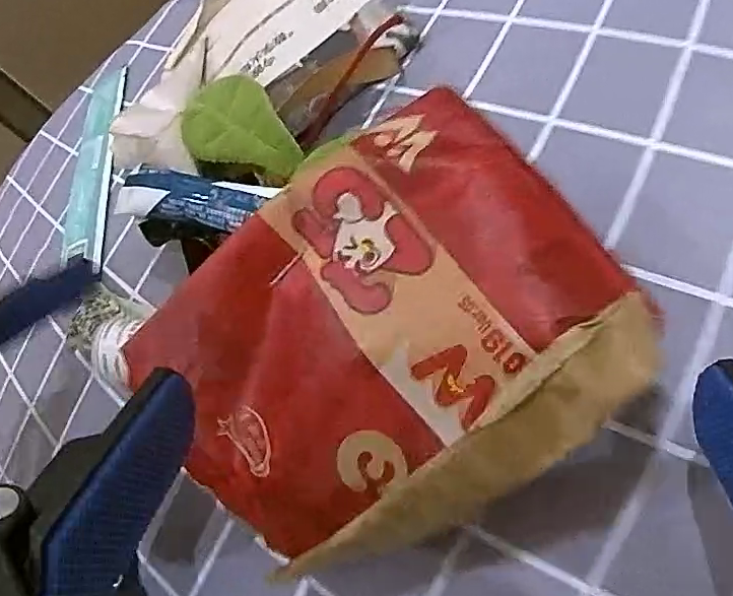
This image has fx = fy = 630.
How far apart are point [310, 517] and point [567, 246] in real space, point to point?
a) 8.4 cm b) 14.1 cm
a
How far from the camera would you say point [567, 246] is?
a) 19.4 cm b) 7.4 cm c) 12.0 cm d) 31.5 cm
c
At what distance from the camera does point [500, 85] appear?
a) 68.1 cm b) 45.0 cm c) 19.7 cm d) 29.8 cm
c
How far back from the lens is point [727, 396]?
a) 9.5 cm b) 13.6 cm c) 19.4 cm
a
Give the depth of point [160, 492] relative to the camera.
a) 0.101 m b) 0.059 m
a
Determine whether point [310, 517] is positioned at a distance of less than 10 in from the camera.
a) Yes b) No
a
